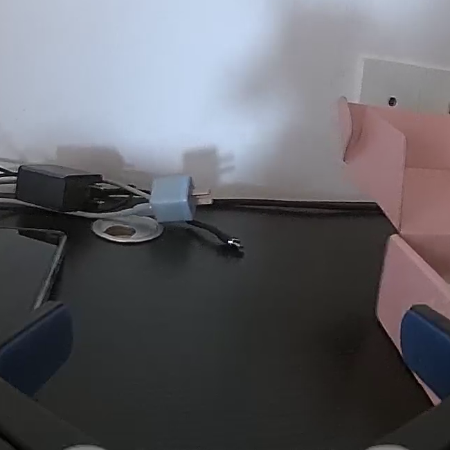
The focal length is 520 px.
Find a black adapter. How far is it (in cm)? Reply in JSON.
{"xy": [59, 188], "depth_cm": 41.2}
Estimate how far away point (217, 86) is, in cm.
52.1
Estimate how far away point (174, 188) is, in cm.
42.5
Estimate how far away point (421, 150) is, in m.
0.422
